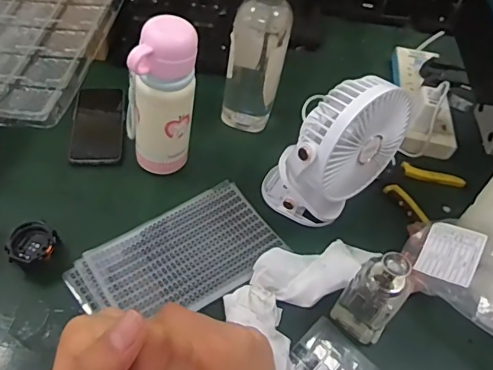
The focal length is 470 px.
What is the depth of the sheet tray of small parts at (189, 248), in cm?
58.0
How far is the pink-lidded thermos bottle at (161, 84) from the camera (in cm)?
60.2
